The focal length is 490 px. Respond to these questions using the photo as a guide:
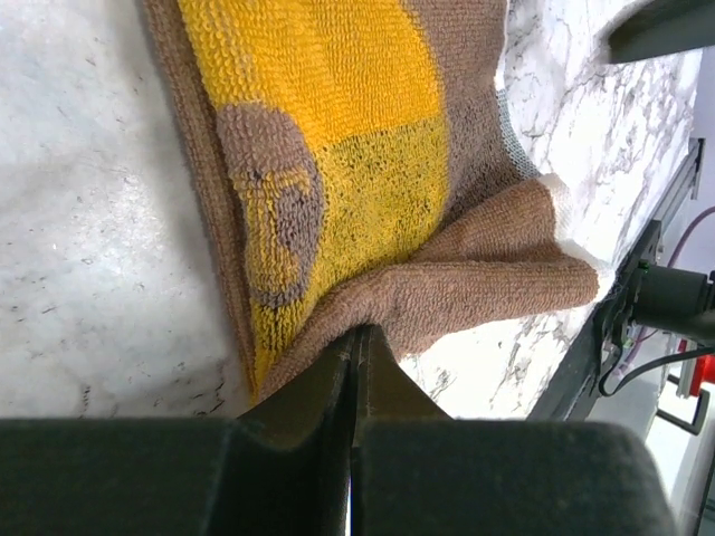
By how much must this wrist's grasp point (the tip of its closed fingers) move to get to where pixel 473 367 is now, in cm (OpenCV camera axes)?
(5.9, 3.0, 9.3)

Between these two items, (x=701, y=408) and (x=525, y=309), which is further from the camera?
(x=701, y=408)

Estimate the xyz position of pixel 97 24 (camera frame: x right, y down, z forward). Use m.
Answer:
(-0.047, -0.044, 0.089)

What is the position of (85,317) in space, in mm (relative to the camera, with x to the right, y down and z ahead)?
(-54, 10, 98)

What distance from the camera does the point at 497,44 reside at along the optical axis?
0.176 meters

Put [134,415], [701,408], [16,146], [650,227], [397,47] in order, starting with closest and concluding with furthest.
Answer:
1. [16,146]
2. [134,415]
3. [397,47]
4. [650,227]
5. [701,408]

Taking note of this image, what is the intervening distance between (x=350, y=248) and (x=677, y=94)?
1.700 ft

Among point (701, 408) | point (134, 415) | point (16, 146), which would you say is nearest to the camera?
point (16, 146)

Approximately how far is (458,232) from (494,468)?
5.14 inches

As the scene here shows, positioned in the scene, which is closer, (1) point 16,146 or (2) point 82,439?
(2) point 82,439

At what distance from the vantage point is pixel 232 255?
11.3cm

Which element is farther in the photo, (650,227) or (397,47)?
(650,227)

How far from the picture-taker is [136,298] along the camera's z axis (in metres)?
0.105

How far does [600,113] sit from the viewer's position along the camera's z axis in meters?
0.311

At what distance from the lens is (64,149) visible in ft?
0.294

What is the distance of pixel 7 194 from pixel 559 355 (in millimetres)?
350

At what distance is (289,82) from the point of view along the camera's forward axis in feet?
0.344

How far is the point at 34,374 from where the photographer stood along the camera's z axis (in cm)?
9.3

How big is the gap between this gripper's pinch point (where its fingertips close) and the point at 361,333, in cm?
1.8

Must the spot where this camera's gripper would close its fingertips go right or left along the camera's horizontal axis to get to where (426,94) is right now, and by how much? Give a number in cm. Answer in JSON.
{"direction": "right", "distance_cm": 2.1}

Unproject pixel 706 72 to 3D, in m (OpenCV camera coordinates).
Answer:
(0.432, -0.242, 0.576)

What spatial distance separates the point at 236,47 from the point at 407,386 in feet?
0.241

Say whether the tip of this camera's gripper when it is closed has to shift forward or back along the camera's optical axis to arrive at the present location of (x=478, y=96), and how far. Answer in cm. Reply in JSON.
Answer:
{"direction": "forward", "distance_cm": 2.1}

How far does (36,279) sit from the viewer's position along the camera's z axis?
9.1 centimetres

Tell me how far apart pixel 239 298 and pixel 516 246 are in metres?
0.090

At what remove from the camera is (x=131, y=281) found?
0.104m

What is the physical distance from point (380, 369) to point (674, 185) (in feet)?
2.002
